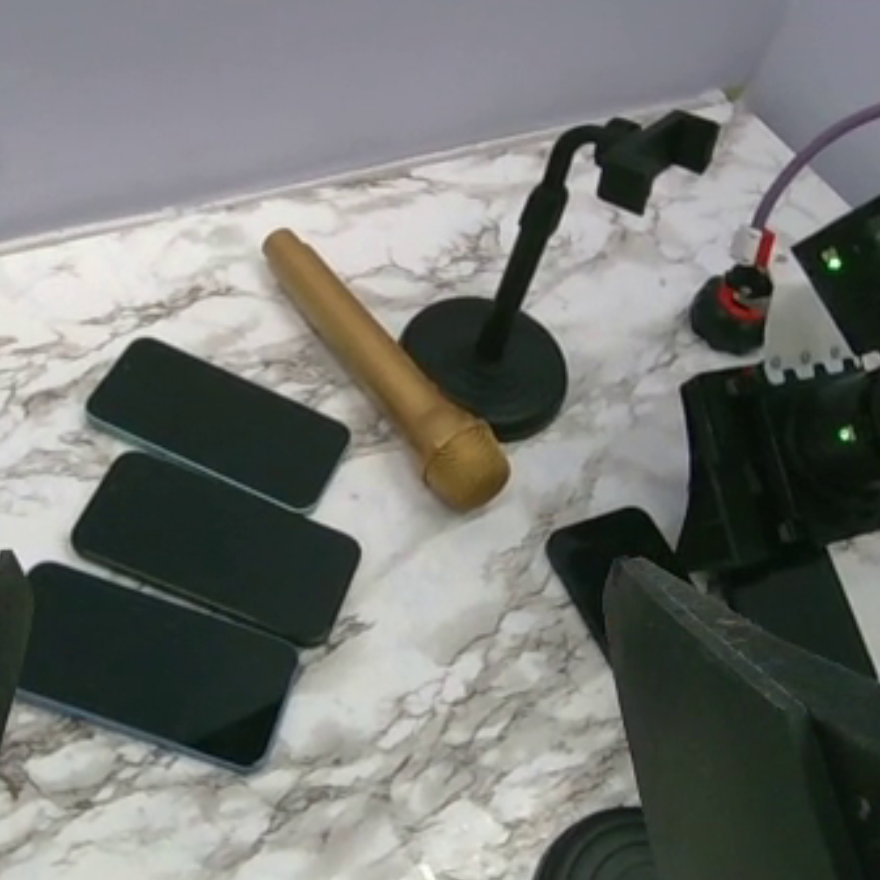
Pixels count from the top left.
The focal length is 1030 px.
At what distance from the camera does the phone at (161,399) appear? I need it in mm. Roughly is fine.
603 mm
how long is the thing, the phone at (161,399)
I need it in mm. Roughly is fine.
144 mm
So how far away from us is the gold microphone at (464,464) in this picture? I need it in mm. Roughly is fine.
572 mm
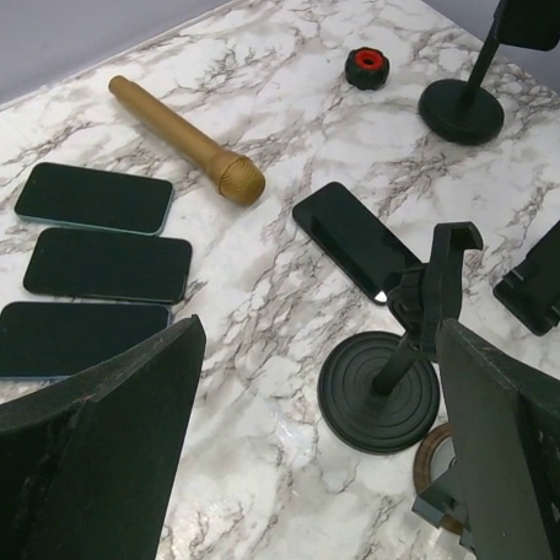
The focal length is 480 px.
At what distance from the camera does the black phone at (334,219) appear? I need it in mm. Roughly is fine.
524 mm
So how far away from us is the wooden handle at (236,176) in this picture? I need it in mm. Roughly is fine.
490 mm
